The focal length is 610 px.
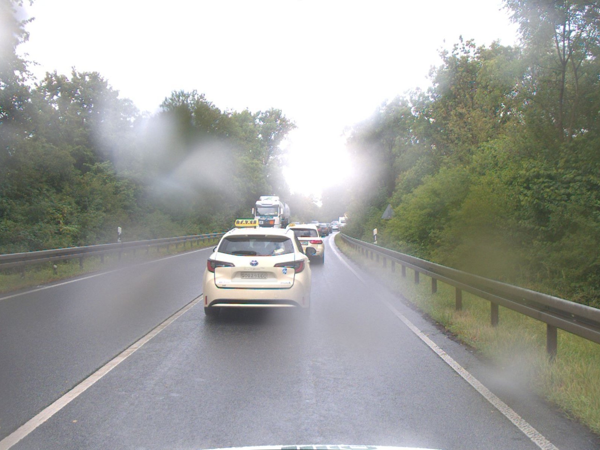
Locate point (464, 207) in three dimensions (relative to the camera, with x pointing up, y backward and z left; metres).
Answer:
(0.56, -20.50, -5.55)

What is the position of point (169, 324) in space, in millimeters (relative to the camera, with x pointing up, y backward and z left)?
(-1446, -9247, 1989)

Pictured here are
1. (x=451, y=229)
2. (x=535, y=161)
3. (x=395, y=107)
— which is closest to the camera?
(x=535, y=161)

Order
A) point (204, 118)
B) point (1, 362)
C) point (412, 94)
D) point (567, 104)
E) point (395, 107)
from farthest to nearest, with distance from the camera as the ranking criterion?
point (204, 118)
point (395, 107)
point (412, 94)
point (567, 104)
point (1, 362)

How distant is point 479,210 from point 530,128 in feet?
9.41

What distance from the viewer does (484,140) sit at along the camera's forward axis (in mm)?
27300

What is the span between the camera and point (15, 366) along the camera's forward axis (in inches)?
254

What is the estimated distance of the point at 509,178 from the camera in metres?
18.4

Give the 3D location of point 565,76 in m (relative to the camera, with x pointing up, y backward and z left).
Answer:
(3.76, -16.09, -7.05)

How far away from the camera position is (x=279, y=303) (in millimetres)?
8984

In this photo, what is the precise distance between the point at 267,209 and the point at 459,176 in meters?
38.3

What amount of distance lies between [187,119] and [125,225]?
28885 millimetres

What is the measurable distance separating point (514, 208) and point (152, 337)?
12.0 meters

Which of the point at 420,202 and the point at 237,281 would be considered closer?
the point at 237,281

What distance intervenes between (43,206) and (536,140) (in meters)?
17.5

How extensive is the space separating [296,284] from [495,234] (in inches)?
416

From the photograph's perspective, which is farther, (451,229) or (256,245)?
(451,229)

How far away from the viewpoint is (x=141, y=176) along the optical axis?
3607 cm

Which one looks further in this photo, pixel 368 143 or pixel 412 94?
pixel 368 143

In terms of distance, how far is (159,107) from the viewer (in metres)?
58.0

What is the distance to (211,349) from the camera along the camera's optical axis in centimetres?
742

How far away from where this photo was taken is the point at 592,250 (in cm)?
1219

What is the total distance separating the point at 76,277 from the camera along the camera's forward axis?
54.9 ft
